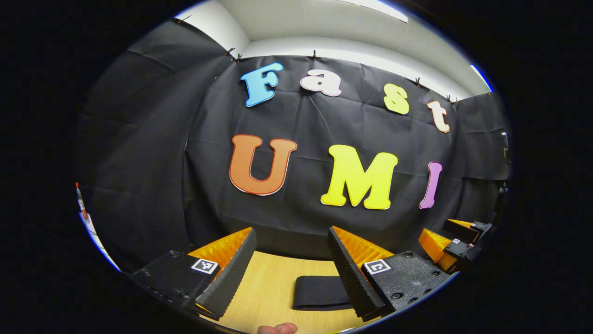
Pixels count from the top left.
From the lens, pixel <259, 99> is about 0.696 meters away.
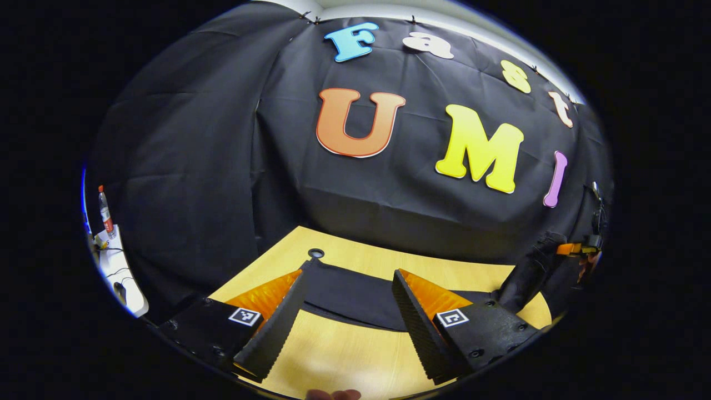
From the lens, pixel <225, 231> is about 0.613 meters away.
